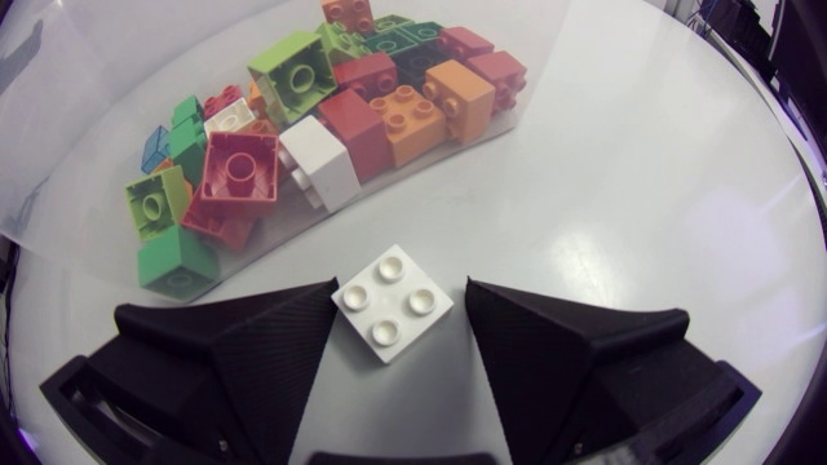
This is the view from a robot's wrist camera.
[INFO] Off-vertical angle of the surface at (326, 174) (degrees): 2 deg
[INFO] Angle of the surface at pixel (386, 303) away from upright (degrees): 82 deg
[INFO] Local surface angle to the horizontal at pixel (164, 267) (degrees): 80 deg
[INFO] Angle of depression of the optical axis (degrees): 64 deg
